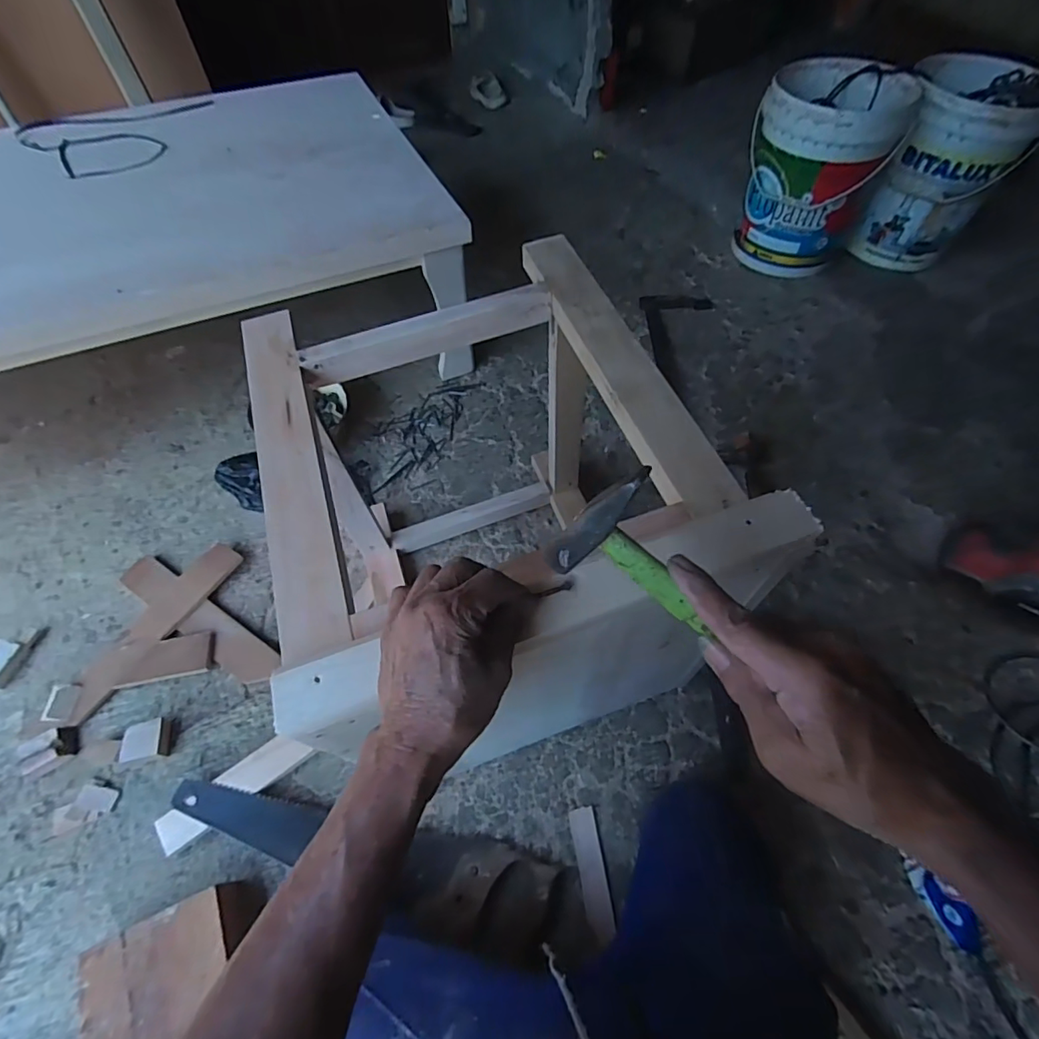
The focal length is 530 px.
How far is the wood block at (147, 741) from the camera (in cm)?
76.6
